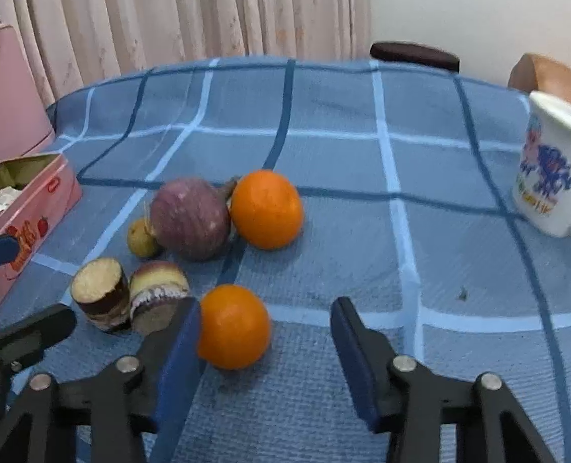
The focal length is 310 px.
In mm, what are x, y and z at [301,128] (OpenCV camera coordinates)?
(18, -108, 310)

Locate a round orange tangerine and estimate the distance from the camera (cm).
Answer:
(233, 327), 12.3 cm

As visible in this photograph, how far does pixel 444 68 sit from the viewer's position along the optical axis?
151.1 centimetres

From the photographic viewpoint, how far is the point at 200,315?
0.110m

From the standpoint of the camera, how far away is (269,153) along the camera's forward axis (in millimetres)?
280

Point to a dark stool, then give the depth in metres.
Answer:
(414,56), 1.526 metres

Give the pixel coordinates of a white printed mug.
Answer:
[567,180]

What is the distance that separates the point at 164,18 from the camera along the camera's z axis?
0.951 metres

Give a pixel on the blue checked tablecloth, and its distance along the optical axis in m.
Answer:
[474, 286], 0.160 m

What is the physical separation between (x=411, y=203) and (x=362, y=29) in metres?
2.352

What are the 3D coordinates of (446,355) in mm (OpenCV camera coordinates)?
(82, 62, 131)

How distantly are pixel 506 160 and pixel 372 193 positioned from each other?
0.179 metres

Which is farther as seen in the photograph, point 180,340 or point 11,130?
point 11,130

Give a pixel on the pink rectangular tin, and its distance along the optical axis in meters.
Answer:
(36, 209), 0.195 meters

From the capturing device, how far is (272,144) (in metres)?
0.294

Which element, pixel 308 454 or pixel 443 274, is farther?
pixel 443 274

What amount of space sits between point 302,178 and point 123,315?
0.169 metres

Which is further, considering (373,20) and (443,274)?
(373,20)

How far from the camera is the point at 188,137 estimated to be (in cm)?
30.8

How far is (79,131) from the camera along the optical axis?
37.9 centimetres

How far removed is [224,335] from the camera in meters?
0.122

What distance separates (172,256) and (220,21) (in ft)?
4.469

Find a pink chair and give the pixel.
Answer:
[0,94]
